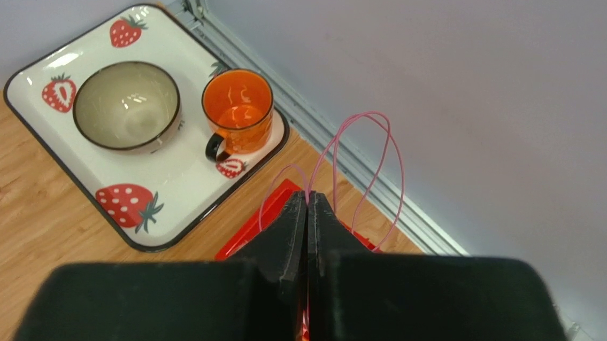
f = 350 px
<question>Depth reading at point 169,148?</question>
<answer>From the look of it, point 169,148 is 48.6 cm from the camera.</answer>
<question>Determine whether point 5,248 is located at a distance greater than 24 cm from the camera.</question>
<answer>Yes</answer>
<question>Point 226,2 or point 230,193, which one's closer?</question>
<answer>Between point 230,193 and point 226,2, the lens is nearest to point 230,193.</answer>
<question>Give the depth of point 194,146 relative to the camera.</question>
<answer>From the look of it, point 194,146 is 48.9 cm from the camera.</answer>
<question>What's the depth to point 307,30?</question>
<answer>Along the camera's viewing axis, point 307,30 is 44.9 cm out.</answer>
